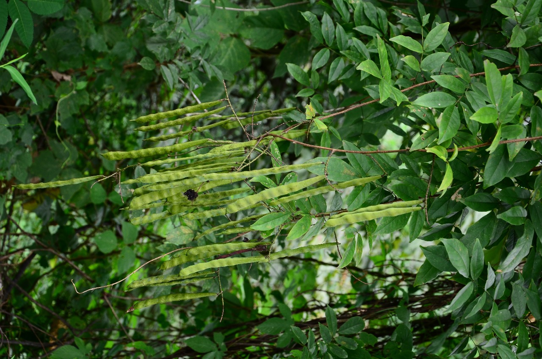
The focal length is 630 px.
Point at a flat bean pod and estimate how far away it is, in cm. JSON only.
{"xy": [323, 189], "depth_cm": 61.3}
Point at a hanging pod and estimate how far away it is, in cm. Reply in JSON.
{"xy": [152, 150], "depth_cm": 68.7}
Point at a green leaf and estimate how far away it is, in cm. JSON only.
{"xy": [518, 250], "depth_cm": 61.9}
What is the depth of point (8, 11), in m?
0.790
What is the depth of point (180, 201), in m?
0.657
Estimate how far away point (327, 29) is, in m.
0.819
